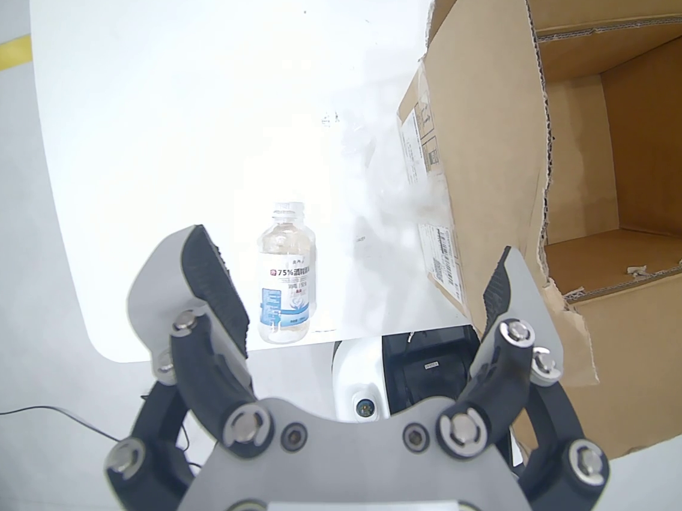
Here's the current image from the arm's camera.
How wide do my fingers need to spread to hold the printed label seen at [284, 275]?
5.7 cm

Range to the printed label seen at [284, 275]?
34.8 cm

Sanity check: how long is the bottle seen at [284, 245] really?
17.6 cm

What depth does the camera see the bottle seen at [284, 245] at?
35.0 cm

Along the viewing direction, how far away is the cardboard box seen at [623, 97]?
34.1 cm

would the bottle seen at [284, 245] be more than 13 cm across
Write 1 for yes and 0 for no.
0

